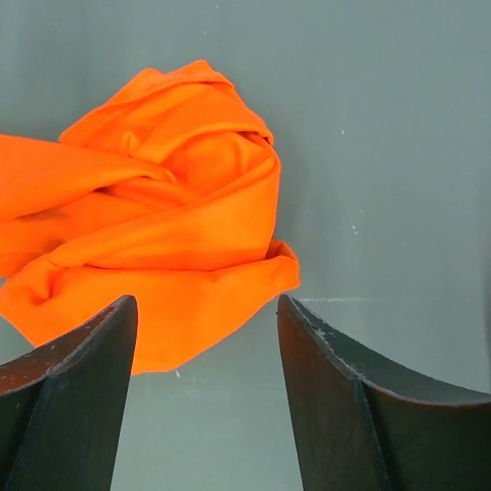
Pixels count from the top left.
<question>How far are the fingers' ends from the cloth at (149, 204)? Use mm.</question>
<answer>Around 165 millimeters</answer>
